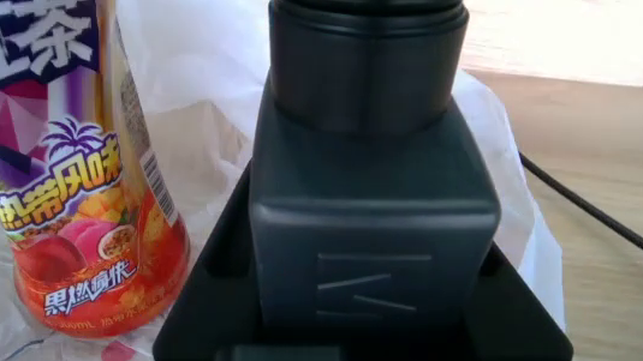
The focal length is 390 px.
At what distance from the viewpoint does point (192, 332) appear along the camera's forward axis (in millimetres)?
70

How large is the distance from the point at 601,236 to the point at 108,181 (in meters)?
0.243

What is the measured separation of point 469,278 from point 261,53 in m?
0.199

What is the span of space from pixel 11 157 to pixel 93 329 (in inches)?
3.12

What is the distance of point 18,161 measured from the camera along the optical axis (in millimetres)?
107

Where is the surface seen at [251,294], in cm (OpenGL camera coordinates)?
(-1.4, -2.2, -7.7)

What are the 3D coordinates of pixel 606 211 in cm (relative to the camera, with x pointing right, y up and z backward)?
(16.9, -1.9, -24.1)

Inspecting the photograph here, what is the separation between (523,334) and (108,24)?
0.406ft

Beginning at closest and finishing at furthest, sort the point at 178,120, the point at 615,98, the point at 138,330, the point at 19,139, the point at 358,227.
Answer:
1. the point at 358,227
2. the point at 19,139
3. the point at 138,330
4. the point at 178,120
5. the point at 615,98

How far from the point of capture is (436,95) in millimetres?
67

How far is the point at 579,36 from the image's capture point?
0.354 m

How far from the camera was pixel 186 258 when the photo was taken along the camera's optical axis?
0.181m

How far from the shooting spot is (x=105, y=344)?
0.160 metres

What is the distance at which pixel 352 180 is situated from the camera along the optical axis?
6.1cm

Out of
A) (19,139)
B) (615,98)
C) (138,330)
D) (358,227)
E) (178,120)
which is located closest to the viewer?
(358,227)

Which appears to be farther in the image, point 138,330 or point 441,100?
point 138,330

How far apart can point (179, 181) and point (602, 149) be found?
291 mm

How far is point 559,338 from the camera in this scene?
7.2 cm

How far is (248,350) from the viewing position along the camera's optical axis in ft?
0.209

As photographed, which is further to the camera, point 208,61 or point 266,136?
point 208,61

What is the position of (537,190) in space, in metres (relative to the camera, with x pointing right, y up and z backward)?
(0.134, -0.006, -0.251)

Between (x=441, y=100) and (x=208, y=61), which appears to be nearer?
(x=441, y=100)
